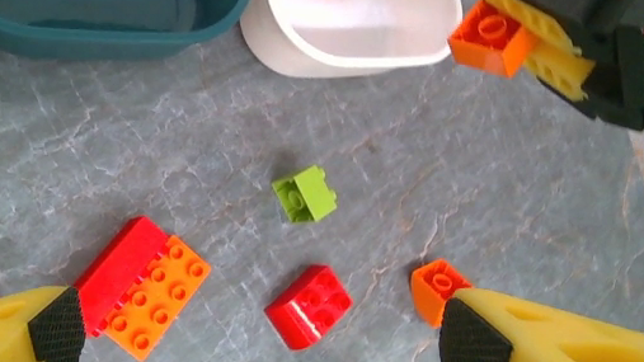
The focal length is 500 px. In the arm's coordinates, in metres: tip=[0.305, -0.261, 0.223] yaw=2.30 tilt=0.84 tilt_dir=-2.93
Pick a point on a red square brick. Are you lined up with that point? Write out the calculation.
Red square brick: at (309, 305)
Spot straight below the gripper: (92, 280)
Gap right in the picture ≈ 0.133 m
Gap up in the picture ≈ -0.019 m
Picture right, in the arm's axes = (cos(yaw), sin(yaw)) = (cos(2.30), sin(2.30)) = (-0.666, 0.746)
Picture up, in the arm's axes = (-sin(yaw), cos(yaw)) = (-0.746, -0.666)
Move = gap right × picture right + gap up × picture up = 0.133 × (-0.666, 0.746) + (-0.019) × (-0.746, -0.666) = (-0.074, 0.112) m
New position = tip + move = (0.305, -0.261) + (-0.074, 0.112) = (0.231, -0.149) m
Distance to move = √((-0.074)² + 0.112²) = 0.134 m
Lined up (within 0.02 m)? 0.134 ≥ 0.02, so no
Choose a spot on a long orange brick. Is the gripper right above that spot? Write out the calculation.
Long orange brick: at (158, 299)
Spot straight below the gripper: (92, 280)
Gap right in the picture ≈ 0.040 m
Gap up in the picture ≈ -0.012 m
Picture right, in the arm's axes = (cos(yaw), sin(yaw)) = (cos(2.30), sin(2.30)) = (-0.666, 0.746)
Picture up, in the arm's axes = (-sin(yaw), cos(yaw)) = (-0.746, -0.666)
Move = gap right × picture right + gap up × picture up = 0.040 × (-0.666, 0.746) + (-0.012) × (-0.746, -0.666) = (-0.018, 0.038) m
New position = tip + move = (0.305, -0.261) + (-0.018, 0.038) = (0.287, -0.223) m
Distance to move = √((-0.018)² + 0.038²) = 0.042 m
Lined up (within 0.02 m)? 0.042 ≥ 0.02, so no
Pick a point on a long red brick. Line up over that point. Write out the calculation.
Long red brick: at (120, 259)
Spot straight below the gripper: (92, 280)
Gap right in the picture ≈ 0.013 m
Gap up in the picture ≈ 0.010 m
Picture right, in the arm's axes = (cos(yaw), sin(yaw)) = (cos(2.30), sin(2.30)) = (-0.666, 0.746)
Picture up, in the arm's axes = (-sin(yaw), cos(yaw)) = (-0.746, -0.666)
Move = gap right × picture right + gap up × picture up = 0.013 × (-0.666, 0.746) + 0.010 × (-0.746, -0.666) = (-0.016, 0.003) m
New position = tip + move = (0.305, -0.261) + (-0.016, 0.003) = (0.289, -0.258) m
Distance to move = √((-0.016)² + 0.003²) = 0.016 m
Lined up to begin with (within 0.02 m)? 0.016 < 0.02, so yes
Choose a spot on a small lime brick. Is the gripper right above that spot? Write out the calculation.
Small lime brick: at (305, 194)
Spot straight below the gripper: (92, 280)
Gap right in the picture ≈ 0.124 m
Gap up in the picture ≈ 0.047 m
Picture right, in the arm's axes = (cos(yaw), sin(yaw)) = (cos(2.30), sin(2.30)) = (-0.666, 0.746)
Picture up, in the arm's axes = (-sin(yaw), cos(yaw)) = (-0.746, -0.666)
Move = gap right × picture right + gap up × picture up = 0.124 × (-0.666, 0.746) + 0.047 × (-0.746, -0.666) = (-0.118, 0.061) m
New position = tip + move = (0.305, -0.261) + (-0.118, 0.061) = (0.187, -0.200) m
Distance to move = √((-0.118)² + 0.061²) = 0.133 m
Lined up (within 0.02 m)? 0.133 ≥ 0.02, so no
